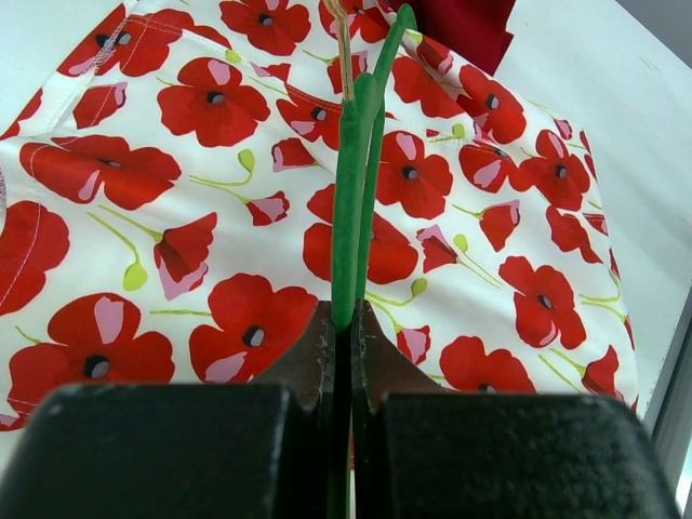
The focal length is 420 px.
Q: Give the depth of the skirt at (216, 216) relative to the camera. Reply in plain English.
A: In this image, the depth of the skirt at (216, 216) is roughly 20.1cm.
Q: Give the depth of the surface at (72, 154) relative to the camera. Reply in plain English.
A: The surface at (72, 154) appears at a camera distance of 19.0cm.
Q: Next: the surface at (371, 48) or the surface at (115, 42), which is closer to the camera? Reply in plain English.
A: Measured from the camera, the closer of the surface at (371, 48) and the surface at (115, 42) is the surface at (115, 42).
